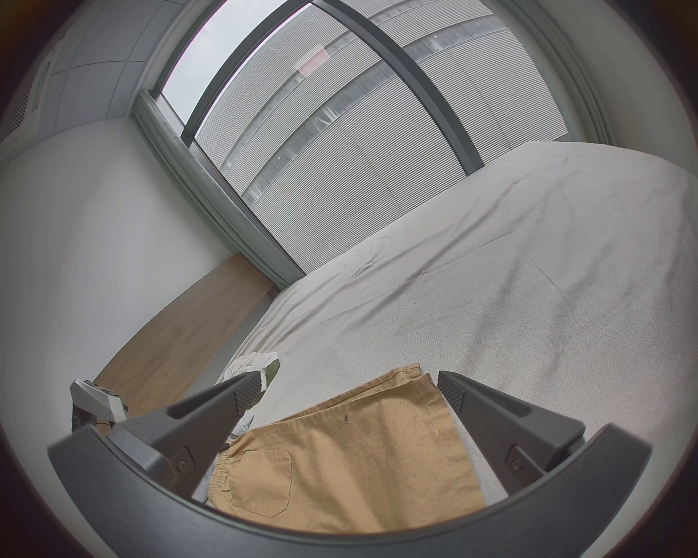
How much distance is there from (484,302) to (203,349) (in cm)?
125.1

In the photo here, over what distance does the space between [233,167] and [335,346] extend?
1511mm

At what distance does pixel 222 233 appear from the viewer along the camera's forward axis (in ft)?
4.15

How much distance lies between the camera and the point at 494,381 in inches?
6.42

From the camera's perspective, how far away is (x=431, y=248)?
49.2 cm

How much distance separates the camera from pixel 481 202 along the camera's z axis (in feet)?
1.64

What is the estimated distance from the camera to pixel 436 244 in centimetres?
49.1

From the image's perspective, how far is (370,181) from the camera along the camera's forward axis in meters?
1.05

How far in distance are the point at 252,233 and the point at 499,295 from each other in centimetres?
142.1

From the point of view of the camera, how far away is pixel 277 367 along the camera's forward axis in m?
0.53

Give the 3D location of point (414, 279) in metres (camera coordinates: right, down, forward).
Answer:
(0.157, -0.001, 0.434)

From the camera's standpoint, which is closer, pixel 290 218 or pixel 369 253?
pixel 369 253

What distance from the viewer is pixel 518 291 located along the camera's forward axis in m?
0.22

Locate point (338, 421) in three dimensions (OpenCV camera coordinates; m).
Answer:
(-0.015, 0.208, 0.237)

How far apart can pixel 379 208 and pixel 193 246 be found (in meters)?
1.35

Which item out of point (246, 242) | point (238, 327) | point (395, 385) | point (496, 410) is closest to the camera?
point (496, 410)

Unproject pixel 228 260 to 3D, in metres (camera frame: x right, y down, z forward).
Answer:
(-0.905, -0.147, 1.270)

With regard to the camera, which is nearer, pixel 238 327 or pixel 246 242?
pixel 238 327

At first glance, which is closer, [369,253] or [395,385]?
[395,385]

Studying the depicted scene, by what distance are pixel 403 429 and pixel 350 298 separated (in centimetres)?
42.4

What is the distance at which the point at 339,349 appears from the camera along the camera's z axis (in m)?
0.42

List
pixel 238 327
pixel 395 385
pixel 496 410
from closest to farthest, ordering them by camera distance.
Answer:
pixel 496 410
pixel 395 385
pixel 238 327

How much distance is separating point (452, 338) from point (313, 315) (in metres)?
0.50
